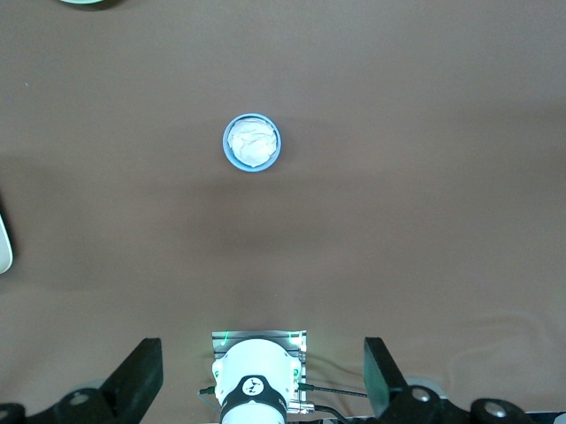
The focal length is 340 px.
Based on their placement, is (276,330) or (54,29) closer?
(54,29)

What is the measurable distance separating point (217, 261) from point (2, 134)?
403 mm

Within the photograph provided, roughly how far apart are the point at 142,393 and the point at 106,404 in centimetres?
3.0

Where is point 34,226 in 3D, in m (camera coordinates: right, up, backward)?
(-0.447, -0.019, -0.605)

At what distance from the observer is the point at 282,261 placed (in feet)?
2.130

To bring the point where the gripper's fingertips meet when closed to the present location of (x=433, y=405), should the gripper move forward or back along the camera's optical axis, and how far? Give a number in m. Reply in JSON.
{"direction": "back", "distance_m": 0.065}

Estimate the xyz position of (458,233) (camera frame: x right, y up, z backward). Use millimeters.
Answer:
(325, -33, -642)

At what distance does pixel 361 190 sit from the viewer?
0.604 meters

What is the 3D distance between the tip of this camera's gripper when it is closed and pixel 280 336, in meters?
0.580

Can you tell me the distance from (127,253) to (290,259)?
0.302 m

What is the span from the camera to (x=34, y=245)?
2.025 feet

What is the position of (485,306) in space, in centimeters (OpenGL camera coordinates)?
(41.6, -18.9, -70.6)

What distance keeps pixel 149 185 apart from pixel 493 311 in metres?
0.725

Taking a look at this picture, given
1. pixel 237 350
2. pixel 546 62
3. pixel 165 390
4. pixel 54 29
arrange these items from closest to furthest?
pixel 54 29, pixel 546 62, pixel 237 350, pixel 165 390

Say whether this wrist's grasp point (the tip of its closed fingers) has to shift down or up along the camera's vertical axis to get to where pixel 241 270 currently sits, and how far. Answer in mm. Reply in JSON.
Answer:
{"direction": "down", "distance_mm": 42}

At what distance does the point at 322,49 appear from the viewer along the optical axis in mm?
520

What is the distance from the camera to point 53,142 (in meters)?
0.553

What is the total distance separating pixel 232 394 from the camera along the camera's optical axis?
0.611 m

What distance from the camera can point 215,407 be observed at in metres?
0.779

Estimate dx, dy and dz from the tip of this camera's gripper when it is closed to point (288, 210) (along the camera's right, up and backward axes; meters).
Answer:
(0.016, 0.072, -0.448)

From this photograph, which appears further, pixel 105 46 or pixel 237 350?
pixel 237 350

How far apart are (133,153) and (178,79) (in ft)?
0.468

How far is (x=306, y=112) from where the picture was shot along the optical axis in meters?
0.553

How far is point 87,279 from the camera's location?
64.8 cm

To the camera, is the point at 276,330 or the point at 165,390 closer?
the point at 276,330

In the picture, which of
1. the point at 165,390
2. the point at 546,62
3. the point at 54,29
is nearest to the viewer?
the point at 54,29

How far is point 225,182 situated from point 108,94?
227 millimetres
